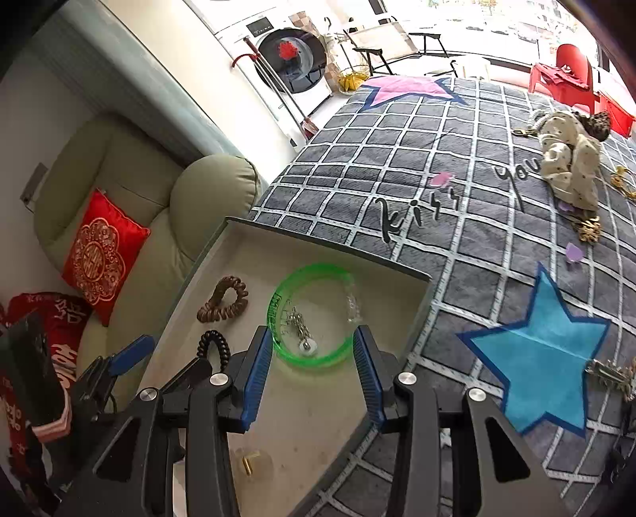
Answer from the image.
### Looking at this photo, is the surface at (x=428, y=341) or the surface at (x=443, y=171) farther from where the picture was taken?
surface at (x=443, y=171)

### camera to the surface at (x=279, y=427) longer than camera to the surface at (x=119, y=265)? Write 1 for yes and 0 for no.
0

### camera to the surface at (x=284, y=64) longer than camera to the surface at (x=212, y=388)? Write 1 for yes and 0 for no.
1

